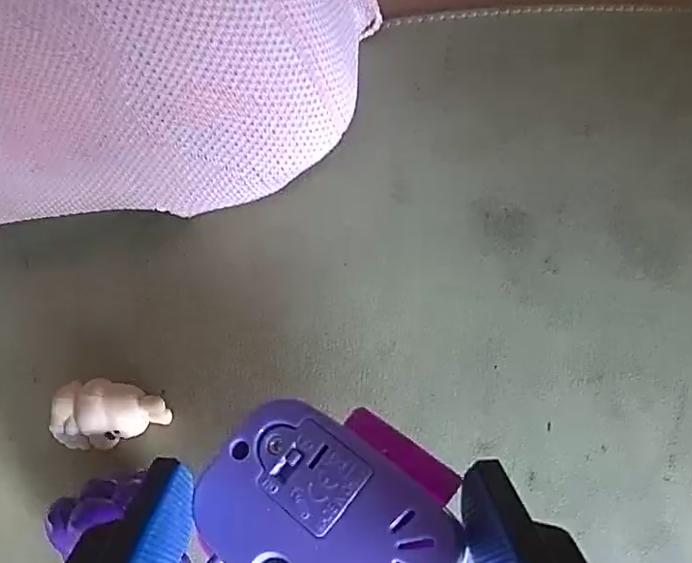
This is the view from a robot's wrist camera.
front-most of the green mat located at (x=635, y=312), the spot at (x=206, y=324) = the green mat located at (x=635, y=312)
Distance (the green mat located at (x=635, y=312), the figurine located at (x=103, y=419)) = 16.1 cm
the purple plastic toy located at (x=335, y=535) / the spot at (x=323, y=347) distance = 8.2 cm
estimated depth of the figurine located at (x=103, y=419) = 16.5 cm
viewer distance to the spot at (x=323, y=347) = 17.7 cm
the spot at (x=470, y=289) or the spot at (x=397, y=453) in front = the spot at (x=397, y=453)
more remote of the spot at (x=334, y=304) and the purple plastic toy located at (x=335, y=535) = the spot at (x=334, y=304)
